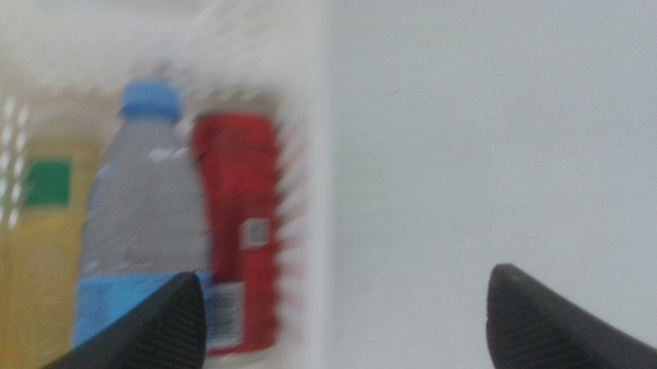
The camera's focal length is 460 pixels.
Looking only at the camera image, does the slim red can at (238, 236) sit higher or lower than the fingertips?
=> Higher.
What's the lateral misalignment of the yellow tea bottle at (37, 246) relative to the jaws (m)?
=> Left: 0.173m.
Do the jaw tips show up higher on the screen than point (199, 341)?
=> Yes.
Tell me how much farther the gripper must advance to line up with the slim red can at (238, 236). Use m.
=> 0.134m.
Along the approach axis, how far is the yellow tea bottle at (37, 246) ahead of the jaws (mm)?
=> 141mm.
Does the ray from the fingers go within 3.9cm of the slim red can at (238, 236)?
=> No.
